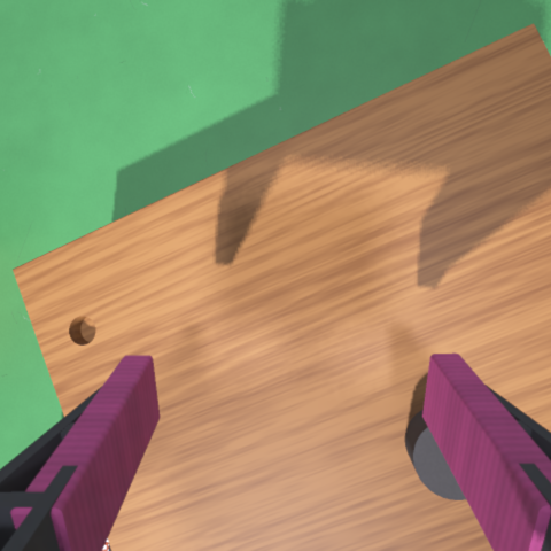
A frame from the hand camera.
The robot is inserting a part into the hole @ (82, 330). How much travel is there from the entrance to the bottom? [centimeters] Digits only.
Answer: 0.7
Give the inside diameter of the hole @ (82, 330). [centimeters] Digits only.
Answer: 1.0
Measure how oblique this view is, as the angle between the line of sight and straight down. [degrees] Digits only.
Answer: 9
